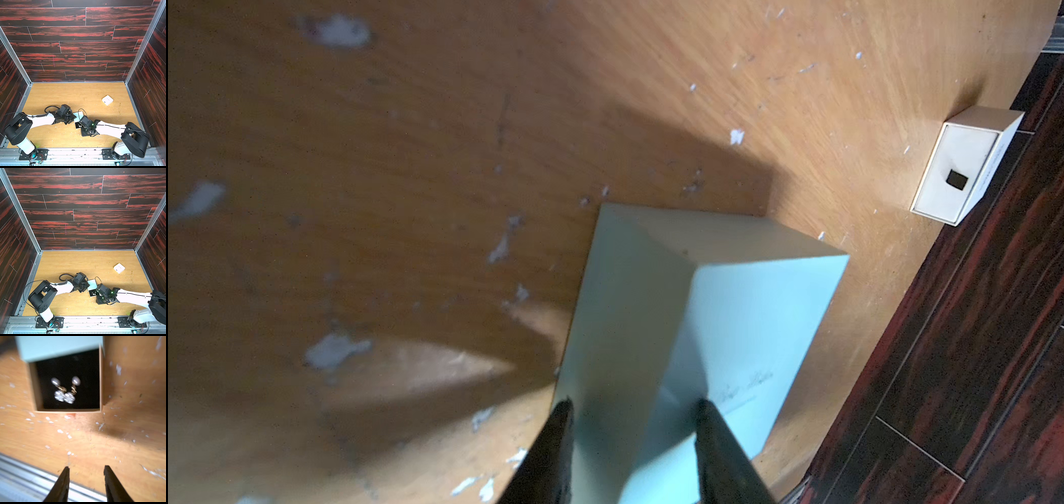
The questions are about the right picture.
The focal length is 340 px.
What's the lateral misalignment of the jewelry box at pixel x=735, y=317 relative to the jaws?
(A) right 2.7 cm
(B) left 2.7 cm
A

